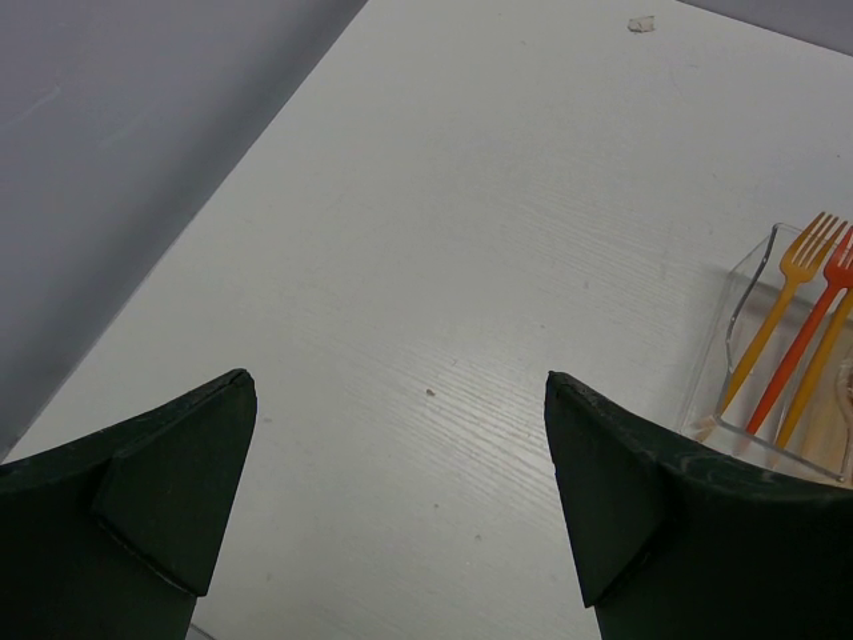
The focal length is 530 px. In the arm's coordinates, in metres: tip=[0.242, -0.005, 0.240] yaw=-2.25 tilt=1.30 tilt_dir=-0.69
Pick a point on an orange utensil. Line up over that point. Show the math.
Orange utensil: pixel (836, 272)
Where the gripper would land: (401, 485)
Error right in the image ≈ 0.290 m
Error up in the image ≈ 0.129 m
Image right, in the arm's axes = (cos(yaw), sin(yaw)) = (cos(-2.25), sin(-2.25)) = (-0.628, -0.778)
Image up, in the arm's axes = (-sin(yaw), cos(yaw)) = (0.778, -0.628)
Move = error right × image right + error up × image up = 0.290 × (-0.628, -0.778) + 0.129 × (0.778, -0.628) = (-0.082, -0.307) m
Target = tip + move = (0.242, -0.005) + (-0.082, -0.307) = (0.160, -0.312) m
Length of the move = √((-0.082)² + (-0.307)²) = 0.318 m
Already lined up (within 0.02 m)? 0.318 ≥ 0.02, so no
